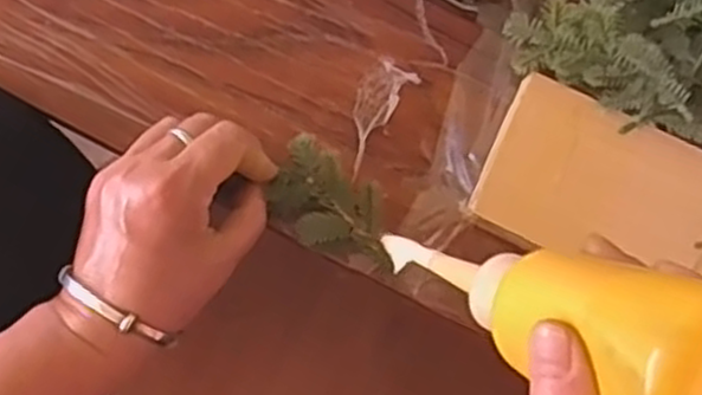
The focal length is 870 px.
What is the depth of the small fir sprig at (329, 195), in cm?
42.4
